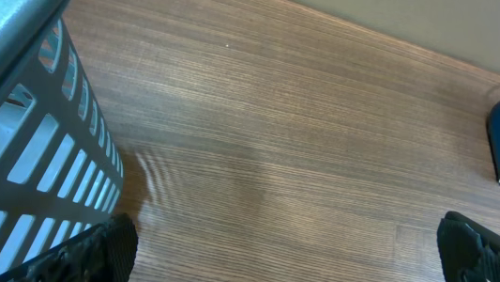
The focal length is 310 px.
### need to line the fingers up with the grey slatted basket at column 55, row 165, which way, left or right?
left

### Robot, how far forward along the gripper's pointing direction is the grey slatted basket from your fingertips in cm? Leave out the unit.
4.8

